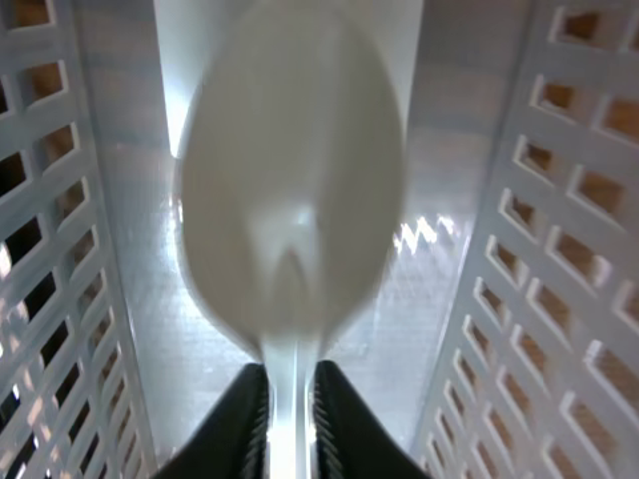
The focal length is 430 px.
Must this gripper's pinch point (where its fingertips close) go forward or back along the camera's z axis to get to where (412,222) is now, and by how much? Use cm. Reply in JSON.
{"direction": "forward", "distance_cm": 3.4}

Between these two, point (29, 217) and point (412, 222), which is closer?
point (29, 217)

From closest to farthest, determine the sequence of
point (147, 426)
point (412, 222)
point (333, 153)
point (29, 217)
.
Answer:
point (29, 217)
point (333, 153)
point (412, 222)
point (147, 426)

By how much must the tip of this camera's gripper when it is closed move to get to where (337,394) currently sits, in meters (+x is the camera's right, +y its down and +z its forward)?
(0.011, -0.008, -0.019)

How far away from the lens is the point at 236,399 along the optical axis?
0.072 metres

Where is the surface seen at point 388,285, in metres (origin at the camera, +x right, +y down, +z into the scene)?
(0.021, 0.014, 0.139)

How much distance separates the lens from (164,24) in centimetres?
10.0

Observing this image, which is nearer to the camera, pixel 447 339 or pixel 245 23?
pixel 245 23

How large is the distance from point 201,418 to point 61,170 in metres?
0.112

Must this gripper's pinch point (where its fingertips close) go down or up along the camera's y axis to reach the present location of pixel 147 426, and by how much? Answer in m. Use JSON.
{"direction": "down", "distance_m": 0.039}

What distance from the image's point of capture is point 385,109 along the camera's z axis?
10.6 cm

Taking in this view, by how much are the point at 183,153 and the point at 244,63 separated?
0.028 metres

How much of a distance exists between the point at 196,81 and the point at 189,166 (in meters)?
0.021

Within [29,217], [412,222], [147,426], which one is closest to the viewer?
[29,217]

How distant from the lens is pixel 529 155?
113 millimetres

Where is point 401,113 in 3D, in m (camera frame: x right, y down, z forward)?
(0.020, -0.031, 0.107)

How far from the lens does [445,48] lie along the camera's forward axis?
0.107 metres

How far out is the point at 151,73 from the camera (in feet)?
0.344

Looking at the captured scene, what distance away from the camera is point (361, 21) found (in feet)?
0.316

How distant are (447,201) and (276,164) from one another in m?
0.051

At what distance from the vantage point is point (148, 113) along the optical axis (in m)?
0.110

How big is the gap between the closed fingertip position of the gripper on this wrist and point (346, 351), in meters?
0.060

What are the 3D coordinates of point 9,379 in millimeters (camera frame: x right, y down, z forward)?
(-65, 30, 85)

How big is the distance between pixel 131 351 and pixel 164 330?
0.047ft

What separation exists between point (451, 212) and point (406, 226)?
0.044 ft

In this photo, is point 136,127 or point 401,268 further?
point 401,268

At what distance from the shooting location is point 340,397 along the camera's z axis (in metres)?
0.074
